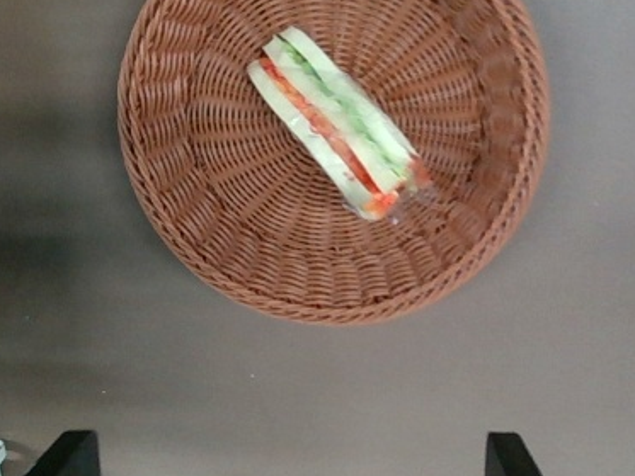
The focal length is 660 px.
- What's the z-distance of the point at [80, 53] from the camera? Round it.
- 0.50 meters.
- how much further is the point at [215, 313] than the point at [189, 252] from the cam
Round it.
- 0.08 meters.
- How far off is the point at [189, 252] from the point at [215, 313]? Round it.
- 0.09 meters.
